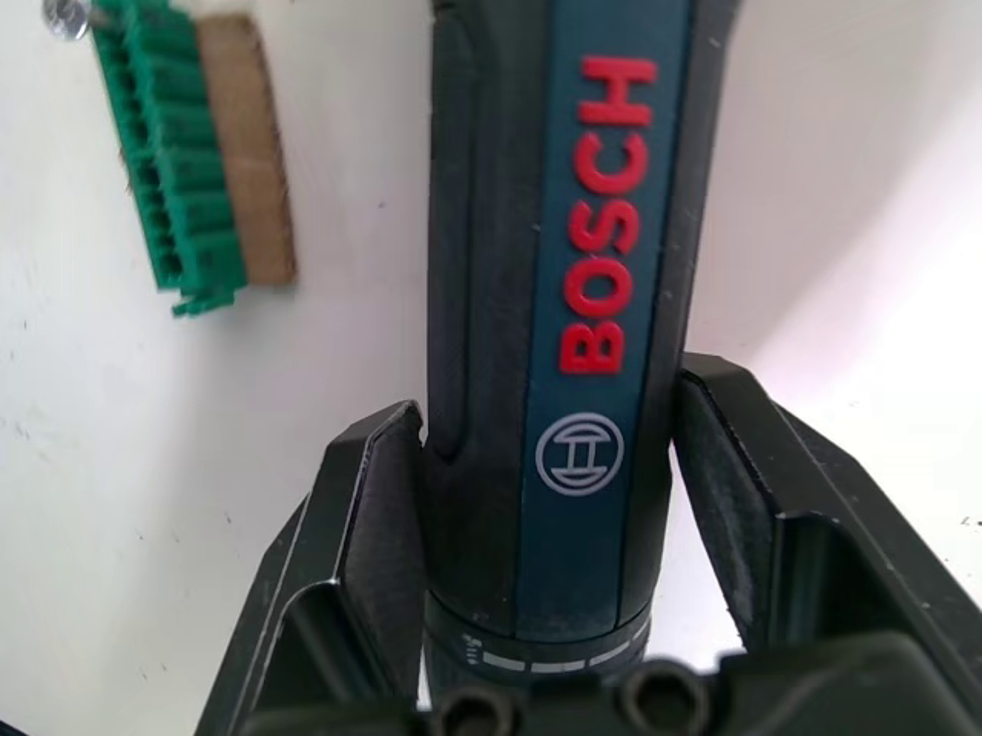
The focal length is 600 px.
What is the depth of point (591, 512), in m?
0.082
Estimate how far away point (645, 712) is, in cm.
5.5
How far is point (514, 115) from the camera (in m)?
0.066
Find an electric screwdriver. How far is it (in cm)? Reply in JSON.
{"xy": [574, 106], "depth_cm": 6.4}
